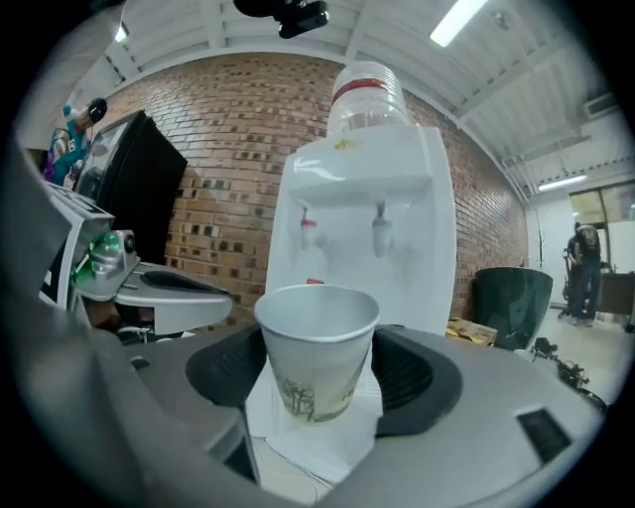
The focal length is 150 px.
Operator: Which is farther from the spot the photo was taken from, the cup @ [318, 347] or the spot at [271, 182]?
Robot: spot at [271, 182]
Operator: What is the direct line distance between the spot at [421, 141] and the cup @ [318, 347], in cm? Digits only.
Robot: 27.1
Operator: How far into the scene is the spot at [259, 270], counting from the camera, in cm? Digits only.
Robot: 66.4
Operator: Quick one: depth of the spot at [421, 141], in cm? Digits only.
Robot: 16.2
Operator: Find the real distance, not the image one, between the spot at [279, 148] and the spot at [448, 313]. (in cm) Digits only.
Robot: 90.8
Operator: Which is nearest the camera out of the spot at [257, 157] and the spot at [202, 300]?
Robot: spot at [202, 300]
